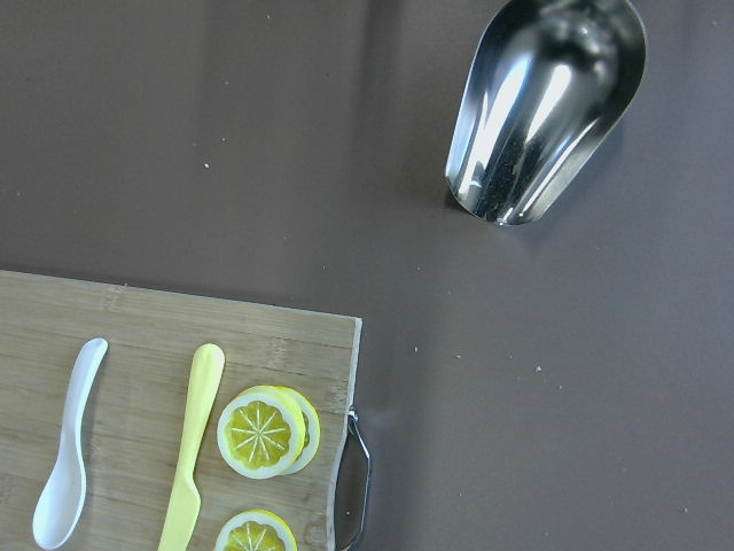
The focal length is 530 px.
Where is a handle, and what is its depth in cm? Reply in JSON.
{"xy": [208, 366], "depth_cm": 36.3}
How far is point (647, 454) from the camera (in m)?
0.330
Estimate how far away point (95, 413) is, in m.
0.387
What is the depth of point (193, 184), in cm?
39.7
